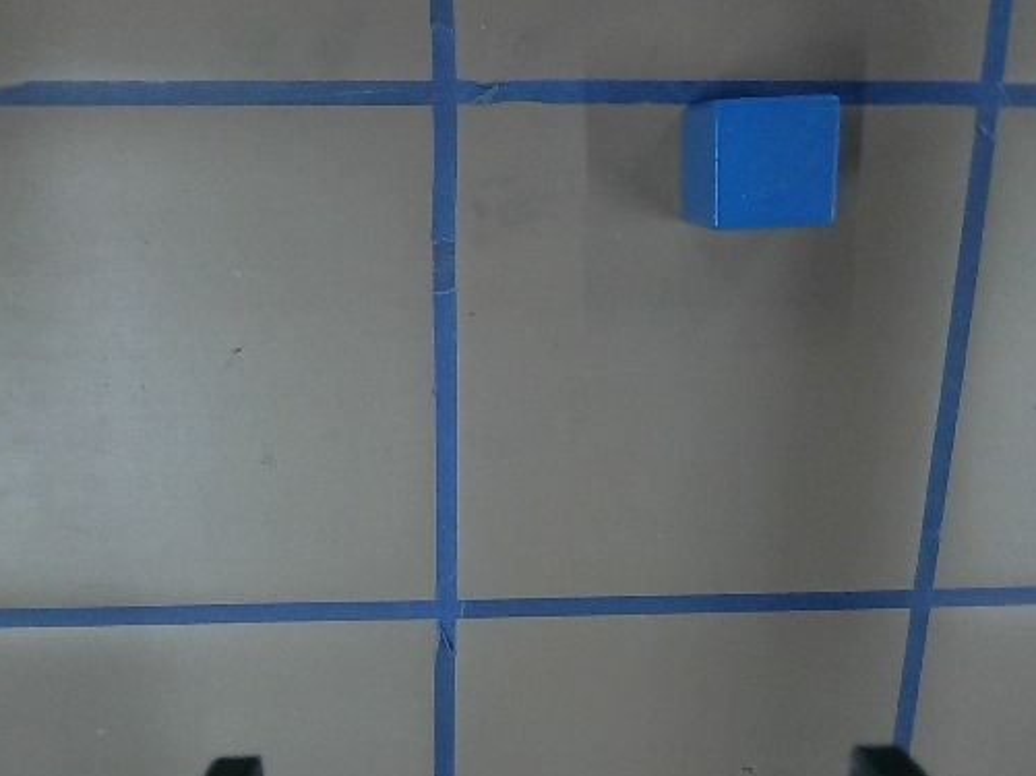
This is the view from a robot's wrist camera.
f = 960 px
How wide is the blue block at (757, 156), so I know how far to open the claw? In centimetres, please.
6.2cm
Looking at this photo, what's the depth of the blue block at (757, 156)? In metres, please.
0.373m
